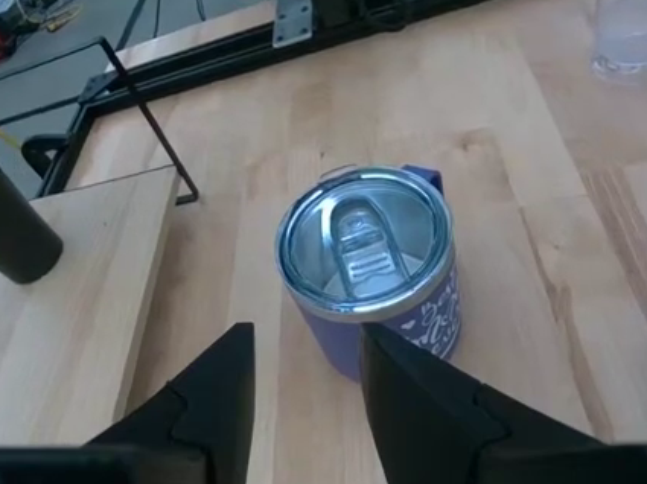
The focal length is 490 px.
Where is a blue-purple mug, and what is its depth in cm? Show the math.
Pixel: (366, 273)
Endpoints: (289, 289), (454, 249)
Span in pixels = √((454 − 289)² + (289 − 249)²) = 170 px
True span ≈ 8.9 cm
Depth = focal length × true span ÷ span in pixels = 490 × 8.9 ÷ 170 = 25.7 cm
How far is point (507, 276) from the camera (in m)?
0.34
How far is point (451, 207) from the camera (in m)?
0.39
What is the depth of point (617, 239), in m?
0.33
